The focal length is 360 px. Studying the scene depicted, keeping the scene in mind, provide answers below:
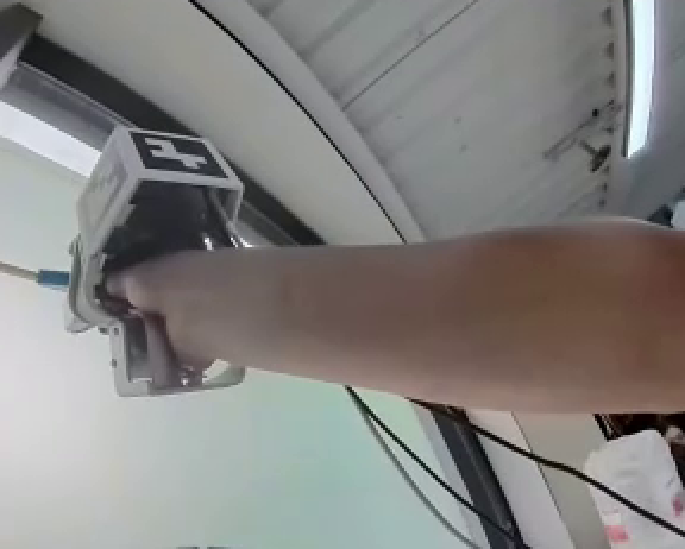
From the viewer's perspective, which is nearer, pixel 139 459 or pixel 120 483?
pixel 120 483

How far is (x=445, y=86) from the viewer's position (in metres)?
1.829

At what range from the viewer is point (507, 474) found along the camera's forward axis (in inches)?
80.18

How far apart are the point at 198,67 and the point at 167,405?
101.5 cm

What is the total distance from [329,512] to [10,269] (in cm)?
53.9

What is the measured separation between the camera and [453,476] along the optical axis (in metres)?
1.306

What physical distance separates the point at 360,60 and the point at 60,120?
47.11 inches

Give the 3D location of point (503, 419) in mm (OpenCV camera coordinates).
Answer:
(1041, 827, 2209)

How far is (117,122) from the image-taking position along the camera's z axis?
88.6cm

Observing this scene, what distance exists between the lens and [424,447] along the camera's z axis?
127.3 cm

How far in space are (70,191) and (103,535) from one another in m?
0.489

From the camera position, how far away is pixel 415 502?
0.842m

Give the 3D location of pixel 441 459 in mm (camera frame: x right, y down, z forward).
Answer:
(425, 687, 1349)

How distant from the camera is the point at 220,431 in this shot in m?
0.384

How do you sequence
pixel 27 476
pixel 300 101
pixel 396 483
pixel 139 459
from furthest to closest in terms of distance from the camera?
1. pixel 300 101
2. pixel 396 483
3. pixel 139 459
4. pixel 27 476

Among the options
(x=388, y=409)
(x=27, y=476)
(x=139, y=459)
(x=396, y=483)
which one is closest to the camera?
(x=27, y=476)

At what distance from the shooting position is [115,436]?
250 mm

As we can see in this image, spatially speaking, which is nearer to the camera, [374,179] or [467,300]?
[467,300]

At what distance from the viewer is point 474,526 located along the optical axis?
1187mm

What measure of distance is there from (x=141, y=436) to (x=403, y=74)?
181.1 centimetres

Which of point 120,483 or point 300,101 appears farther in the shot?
point 300,101

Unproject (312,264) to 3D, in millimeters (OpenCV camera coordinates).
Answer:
(-14, -5, 181)

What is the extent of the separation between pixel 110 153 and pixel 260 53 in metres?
1.167
